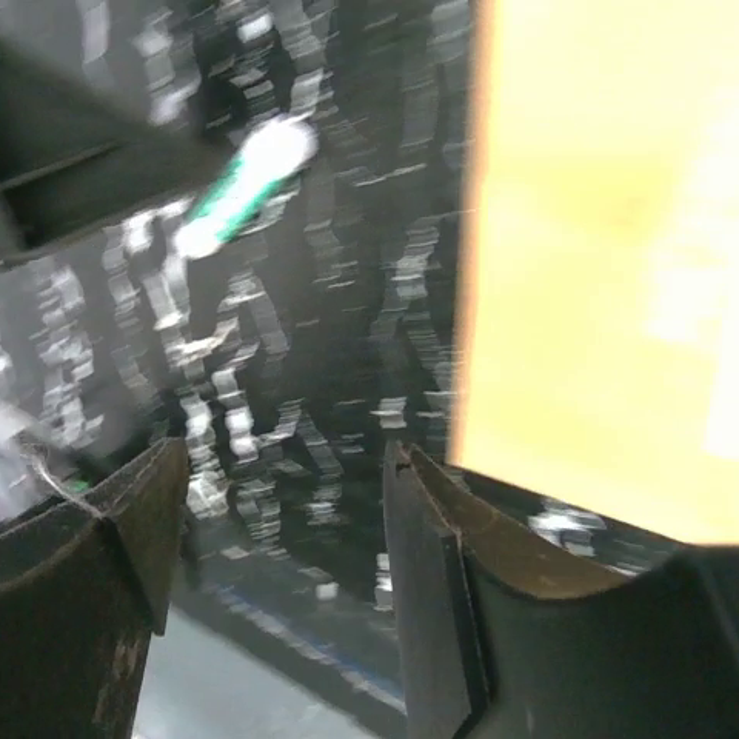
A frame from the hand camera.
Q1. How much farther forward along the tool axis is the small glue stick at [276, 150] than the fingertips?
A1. Approximately 154 millimetres.

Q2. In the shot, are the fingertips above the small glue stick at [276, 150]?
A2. No.

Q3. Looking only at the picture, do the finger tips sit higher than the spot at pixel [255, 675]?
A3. Yes.

